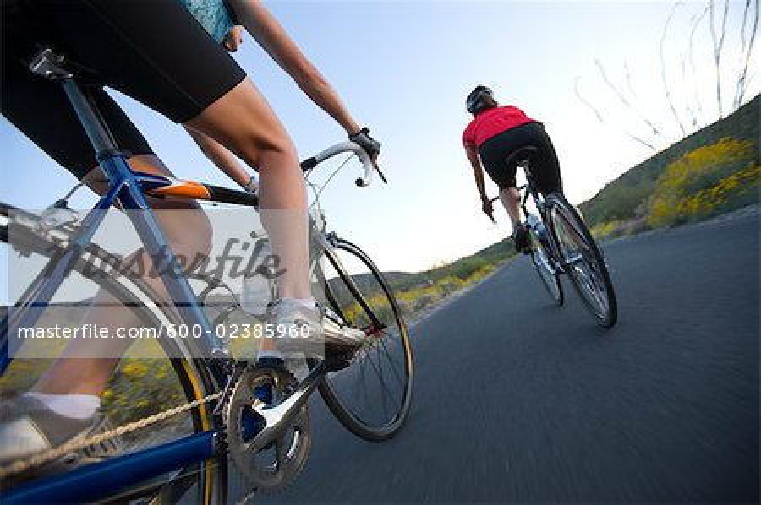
- Please check if the water bottle @ (257, 281)'s width goes beyond 0.033 metres. Reply YES or NO.
- YES.
- Judging from the image, how far is the white sock @ (68, 404) from the road bicycle @ (563, 247)? Round it.
- I get 2.1 metres.
- Which is at less depth: the road bicycle @ (563, 247) or the water bottle @ (257, 281)?
- The water bottle, I think.
- camera to the white sock @ (68, 404) distance pls
Round it.
- Its depth is about 0.9 metres.
